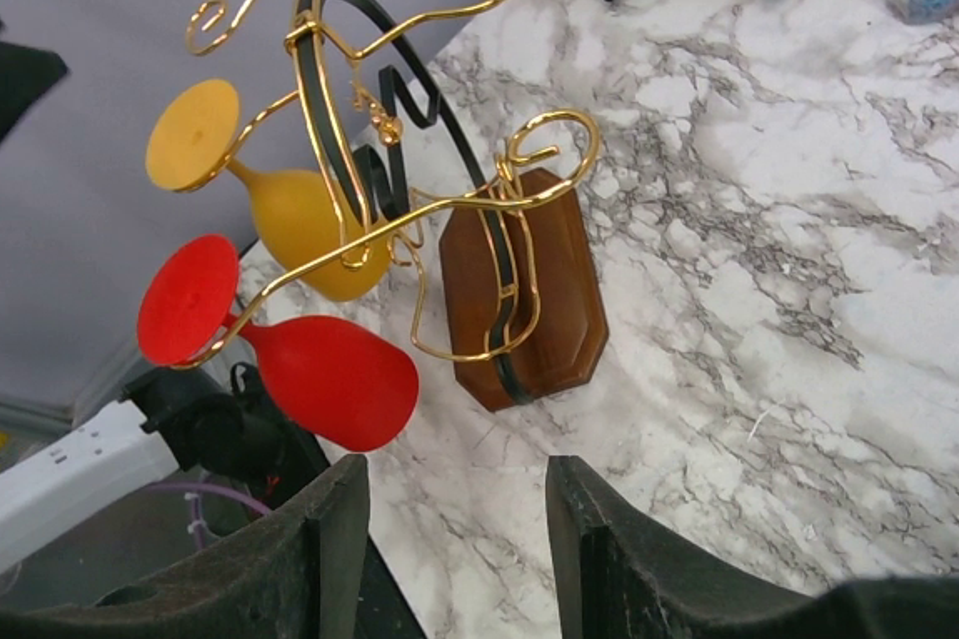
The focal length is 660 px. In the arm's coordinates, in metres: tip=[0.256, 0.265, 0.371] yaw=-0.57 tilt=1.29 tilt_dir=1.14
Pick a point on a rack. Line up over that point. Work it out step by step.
Rack: at (389, 197)
Going straight down, the gripper lands at: (699, 579)
Gap right in the picture ≈ -0.113 m
Gap up in the picture ≈ 0.199 m
Picture right, in the arm's axes = (cos(yaw), sin(yaw)) = (cos(-0.57), sin(-0.57)) = (0.842, -0.540)
Picture up, in the arm's axes = (-sin(yaw), cos(yaw)) = (0.540, 0.842)
Move = gap right × picture right + gap up × picture up = -0.113 × (0.842, -0.540) + 0.199 × (0.540, 0.842) = (0.012, 0.229) m
Goal = tip + move = (0.256, 0.265) + (0.012, 0.229) = (0.268, 0.494) m
Distance to move = √(0.012² + 0.229²) = 0.229 m
Lined up to begin with (within 0.02 m)? 0.229 ≥ 0.02, so no
